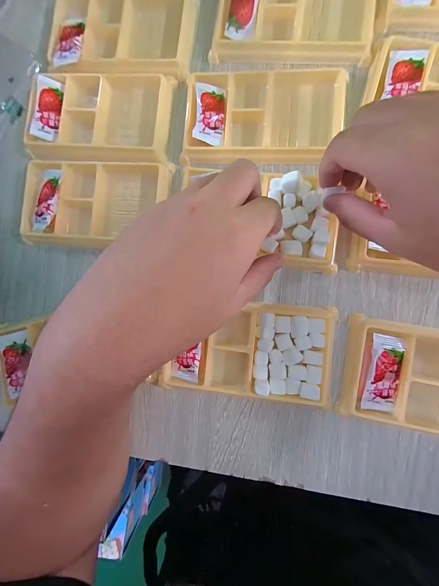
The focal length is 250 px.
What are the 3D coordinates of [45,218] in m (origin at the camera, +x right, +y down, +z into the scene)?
(-0.151, -0.065, 0.217)

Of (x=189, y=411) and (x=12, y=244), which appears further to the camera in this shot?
(x=12, y=244)

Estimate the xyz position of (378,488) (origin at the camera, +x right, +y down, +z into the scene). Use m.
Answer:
(0.120, 0.148, 0.189)

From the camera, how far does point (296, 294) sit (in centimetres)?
20.7

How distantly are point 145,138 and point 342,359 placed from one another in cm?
25.7

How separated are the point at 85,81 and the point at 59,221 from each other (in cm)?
13.1

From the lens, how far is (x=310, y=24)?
0.217 m

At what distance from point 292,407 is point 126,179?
0.799ft

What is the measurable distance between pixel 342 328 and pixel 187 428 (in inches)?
6.01

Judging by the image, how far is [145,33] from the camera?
0.233 metres

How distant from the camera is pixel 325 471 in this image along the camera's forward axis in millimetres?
195

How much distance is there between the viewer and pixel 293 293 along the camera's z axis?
20.7 cm

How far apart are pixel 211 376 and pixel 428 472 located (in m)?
0.175

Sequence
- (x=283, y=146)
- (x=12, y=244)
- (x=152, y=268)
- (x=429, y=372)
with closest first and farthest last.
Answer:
(x=152, y=268) < (x=429, y=372) < (x=283, y=146) < (x=12, y=244)

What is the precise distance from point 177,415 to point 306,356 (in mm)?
119

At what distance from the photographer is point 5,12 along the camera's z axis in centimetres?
24.9

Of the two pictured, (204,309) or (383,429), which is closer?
(204,309)

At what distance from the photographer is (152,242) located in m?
0.127

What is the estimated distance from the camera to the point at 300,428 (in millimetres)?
200

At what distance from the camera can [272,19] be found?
0.218 meters

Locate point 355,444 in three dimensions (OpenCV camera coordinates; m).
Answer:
(0.105, 0.117, 0.193)

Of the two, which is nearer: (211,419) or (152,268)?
(152,268)

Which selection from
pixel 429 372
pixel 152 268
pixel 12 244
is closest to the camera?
pixel 152 268
